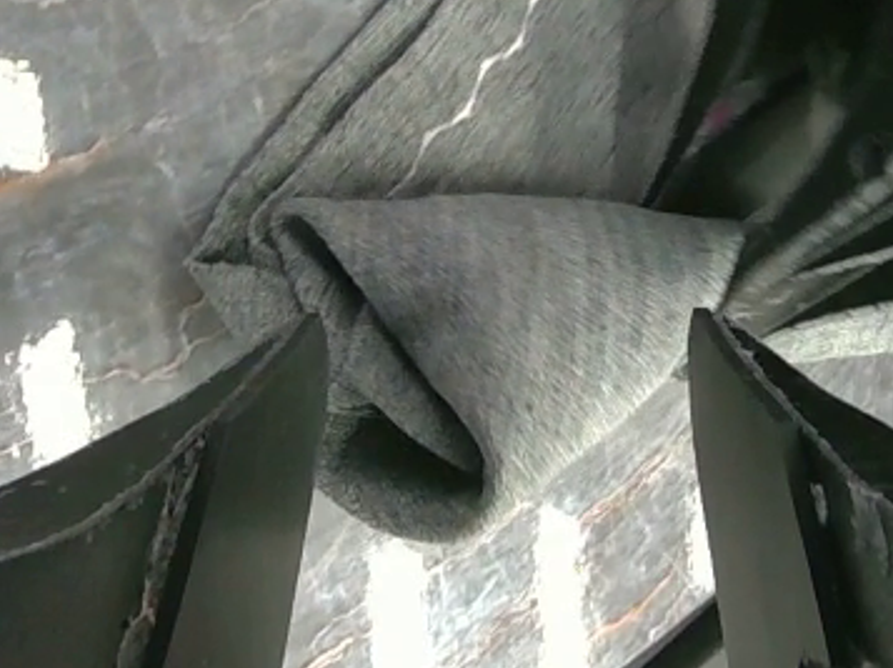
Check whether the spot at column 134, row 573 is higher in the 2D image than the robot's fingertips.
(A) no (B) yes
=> A
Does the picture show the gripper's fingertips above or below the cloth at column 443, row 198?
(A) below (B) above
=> A
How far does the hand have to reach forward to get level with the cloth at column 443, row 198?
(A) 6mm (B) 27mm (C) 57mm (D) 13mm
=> C
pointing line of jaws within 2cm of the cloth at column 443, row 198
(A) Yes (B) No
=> B
